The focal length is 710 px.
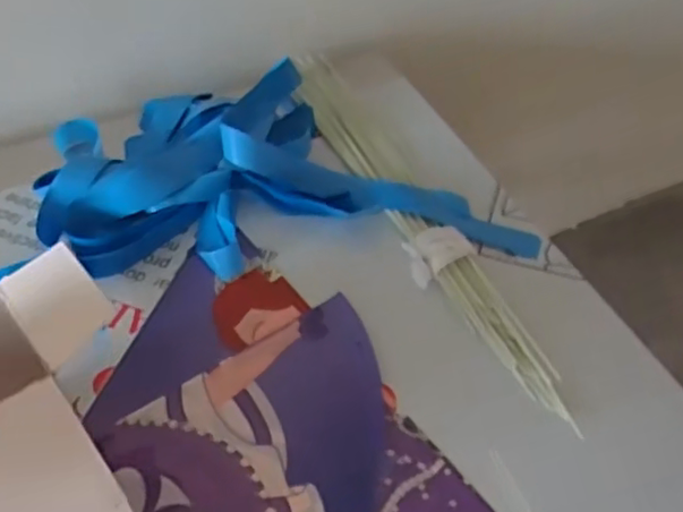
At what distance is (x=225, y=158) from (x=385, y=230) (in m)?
0.14

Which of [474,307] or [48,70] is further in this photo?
[48,70]

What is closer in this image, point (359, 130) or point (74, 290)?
point (74, 290)

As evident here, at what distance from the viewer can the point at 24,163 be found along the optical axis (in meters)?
0.64

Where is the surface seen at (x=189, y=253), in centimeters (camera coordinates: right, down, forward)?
(-12.0, -0.2, 56.0)

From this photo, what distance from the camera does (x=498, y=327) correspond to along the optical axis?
1.632 ft

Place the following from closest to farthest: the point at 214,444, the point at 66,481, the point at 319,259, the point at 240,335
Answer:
the point at 66,481 → the point at 214,444 → the point at 240,335 → the point at 319,259

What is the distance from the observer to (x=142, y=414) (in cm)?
46.2

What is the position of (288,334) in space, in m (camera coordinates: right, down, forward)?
(-0.038, 0.056, 0.505)

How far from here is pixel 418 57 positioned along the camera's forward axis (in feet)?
3.90

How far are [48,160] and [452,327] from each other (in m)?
0.39

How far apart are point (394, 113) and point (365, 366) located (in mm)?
278

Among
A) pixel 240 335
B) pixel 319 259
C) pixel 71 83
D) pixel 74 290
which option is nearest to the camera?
pixel 74 290

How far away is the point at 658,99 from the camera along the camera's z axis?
122.2 centimetres

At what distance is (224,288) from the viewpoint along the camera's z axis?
1.751 feet

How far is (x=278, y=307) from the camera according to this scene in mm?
523

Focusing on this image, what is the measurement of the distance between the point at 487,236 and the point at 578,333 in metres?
0.11

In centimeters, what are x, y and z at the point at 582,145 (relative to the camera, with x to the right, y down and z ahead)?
(41.3, -18.9, 121.5)

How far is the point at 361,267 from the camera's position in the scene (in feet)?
1.81

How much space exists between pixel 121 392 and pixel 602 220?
1.03 meters

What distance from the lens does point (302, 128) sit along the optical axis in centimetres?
62.2

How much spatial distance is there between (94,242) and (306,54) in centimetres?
31.4

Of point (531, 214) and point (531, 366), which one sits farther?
point (531, 214)
